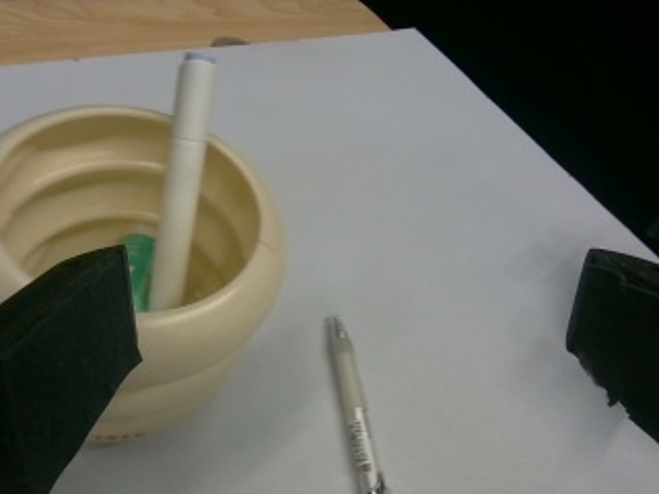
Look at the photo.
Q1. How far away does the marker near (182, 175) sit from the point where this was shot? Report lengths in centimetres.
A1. Depth: 15.3 cm.

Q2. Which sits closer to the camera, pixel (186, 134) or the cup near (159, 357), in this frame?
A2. The closer one is the cup near (159, 357).

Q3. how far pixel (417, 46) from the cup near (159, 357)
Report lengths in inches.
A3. Roughly 19.8 in.

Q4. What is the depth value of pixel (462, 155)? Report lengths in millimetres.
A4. It's 424 mm away.

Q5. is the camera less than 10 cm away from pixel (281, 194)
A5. No

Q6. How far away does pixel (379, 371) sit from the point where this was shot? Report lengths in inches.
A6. The camera is 10.0 in from pixel (379, 371).

